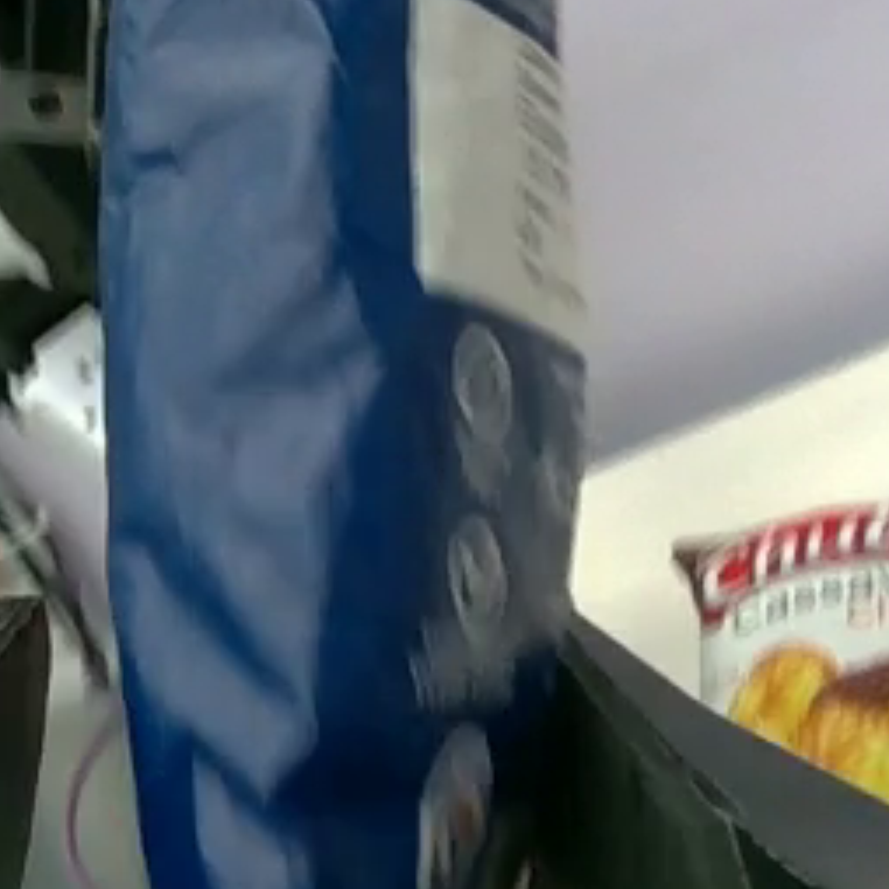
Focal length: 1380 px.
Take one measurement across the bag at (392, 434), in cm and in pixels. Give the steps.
True span ≈ 3.9 cm
Opposite edges: (110, 434), (582, 434)
Apparent span = 582 − 110 = 472 px
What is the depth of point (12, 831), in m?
0.13
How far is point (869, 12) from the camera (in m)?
0.74
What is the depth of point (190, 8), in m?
0.11
